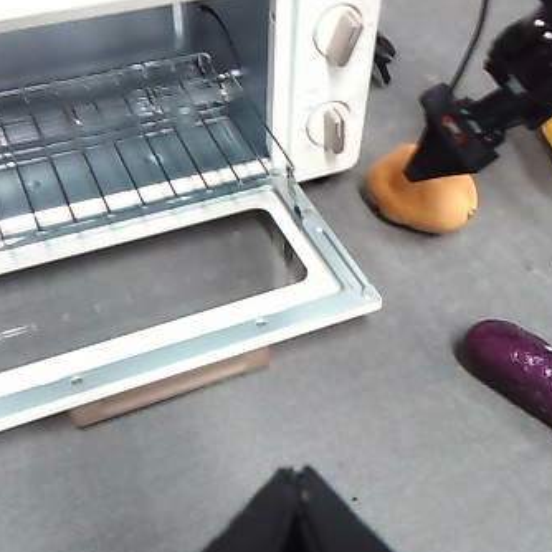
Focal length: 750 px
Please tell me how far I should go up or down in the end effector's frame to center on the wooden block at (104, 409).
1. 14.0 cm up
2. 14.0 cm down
2
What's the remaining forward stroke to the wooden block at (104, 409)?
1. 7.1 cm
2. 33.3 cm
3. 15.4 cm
2
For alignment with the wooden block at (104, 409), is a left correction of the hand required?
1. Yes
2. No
1
